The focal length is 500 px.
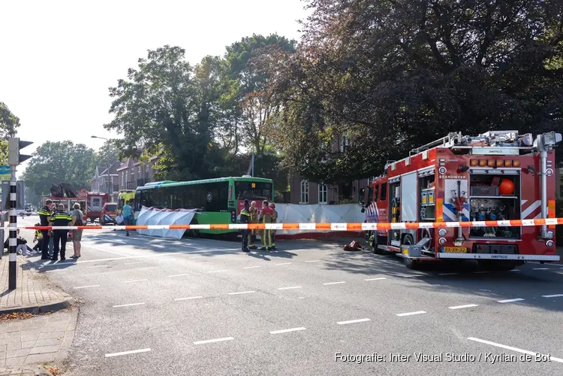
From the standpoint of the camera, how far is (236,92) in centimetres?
4484

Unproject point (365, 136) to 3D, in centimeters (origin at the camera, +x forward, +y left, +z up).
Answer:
(2080, -353, 215)

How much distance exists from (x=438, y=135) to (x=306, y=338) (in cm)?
1605

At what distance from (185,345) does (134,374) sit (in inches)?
36.2

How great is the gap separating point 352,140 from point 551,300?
15.9 metres

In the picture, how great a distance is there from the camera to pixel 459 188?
34.4 feet

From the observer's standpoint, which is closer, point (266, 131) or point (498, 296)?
point (498, 296)

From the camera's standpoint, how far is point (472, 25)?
739 inches

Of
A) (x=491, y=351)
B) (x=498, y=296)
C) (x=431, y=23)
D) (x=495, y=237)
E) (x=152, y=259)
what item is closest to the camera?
(x=491, y=351)

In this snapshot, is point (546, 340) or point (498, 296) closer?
point (546, 340)

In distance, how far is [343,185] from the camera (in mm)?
33312

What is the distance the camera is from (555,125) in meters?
17.4

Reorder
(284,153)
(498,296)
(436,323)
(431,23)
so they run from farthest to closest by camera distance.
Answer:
(284,153) > (431,23) > (498,296) > (436,323)

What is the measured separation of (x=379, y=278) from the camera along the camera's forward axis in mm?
10492

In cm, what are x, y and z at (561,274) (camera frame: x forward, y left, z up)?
(1145, -646, -200)

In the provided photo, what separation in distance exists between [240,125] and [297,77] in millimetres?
27588

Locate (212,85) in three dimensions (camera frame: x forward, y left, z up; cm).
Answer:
(4294, 600, 885)

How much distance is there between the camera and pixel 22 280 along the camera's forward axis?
1018cm

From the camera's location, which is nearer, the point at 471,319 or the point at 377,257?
the point at 471,319

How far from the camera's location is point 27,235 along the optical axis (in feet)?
96.2

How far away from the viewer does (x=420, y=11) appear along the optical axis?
17.7 m

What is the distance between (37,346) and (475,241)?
830cm

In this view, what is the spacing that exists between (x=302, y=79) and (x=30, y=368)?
16.8 meters
